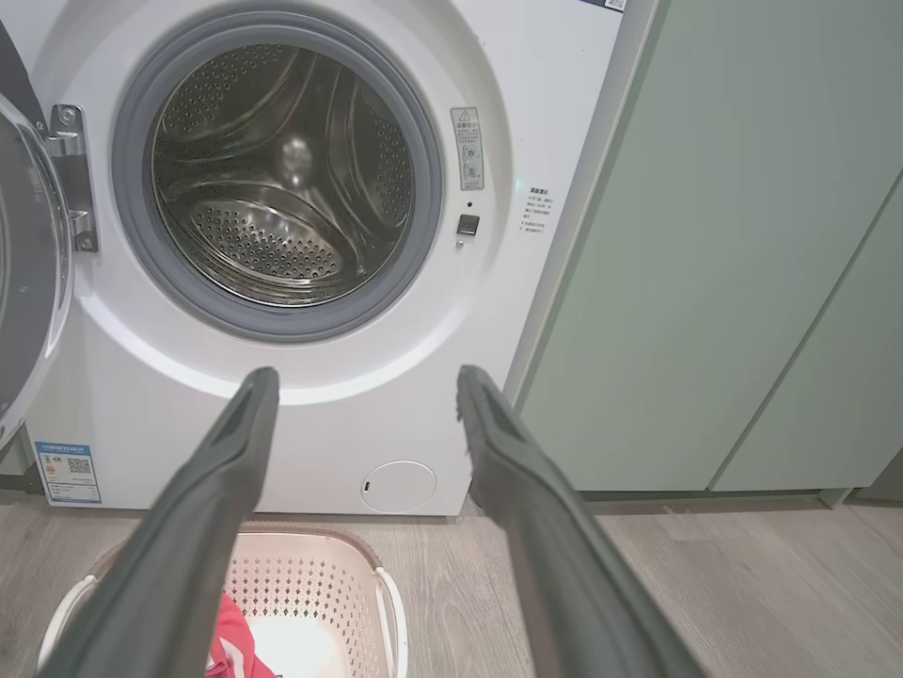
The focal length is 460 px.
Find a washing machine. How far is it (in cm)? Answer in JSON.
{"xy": [331, 142], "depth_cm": 46.9}
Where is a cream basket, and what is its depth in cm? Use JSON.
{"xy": [310, 587], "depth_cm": 54.9}
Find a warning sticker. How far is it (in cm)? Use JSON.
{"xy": [465, 119], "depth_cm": 45.9}
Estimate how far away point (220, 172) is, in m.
0.473
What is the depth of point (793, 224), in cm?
56.5
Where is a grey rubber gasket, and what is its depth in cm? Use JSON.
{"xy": [256, 26], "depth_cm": 40.4}
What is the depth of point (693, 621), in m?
0.654
